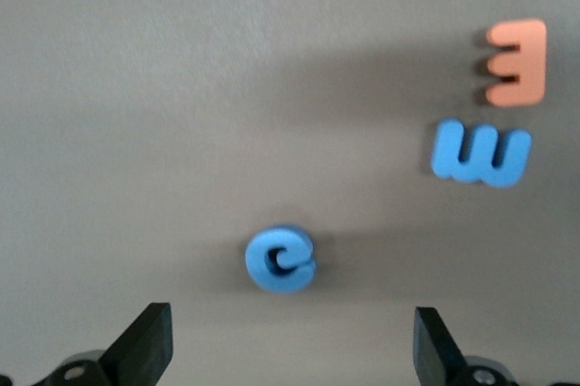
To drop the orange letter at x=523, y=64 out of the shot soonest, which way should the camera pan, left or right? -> left
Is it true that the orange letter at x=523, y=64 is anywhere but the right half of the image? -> no
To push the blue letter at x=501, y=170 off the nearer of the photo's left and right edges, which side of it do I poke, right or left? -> left
